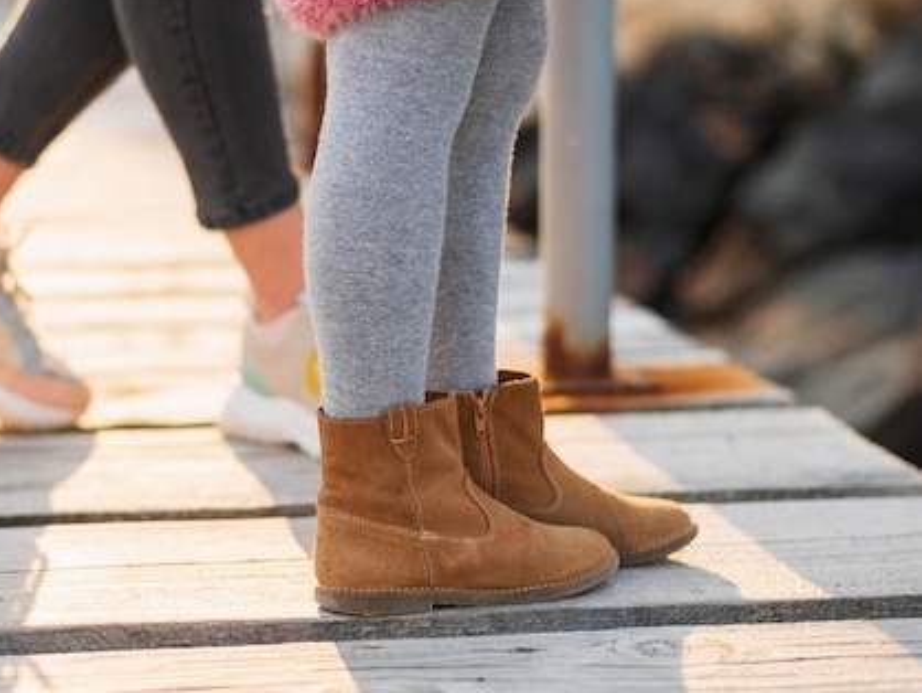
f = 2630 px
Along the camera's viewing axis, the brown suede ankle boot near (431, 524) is 1.8 metres out.
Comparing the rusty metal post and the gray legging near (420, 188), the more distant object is the rusty metal post.
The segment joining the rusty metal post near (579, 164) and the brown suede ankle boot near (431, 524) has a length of 0.6 metres.
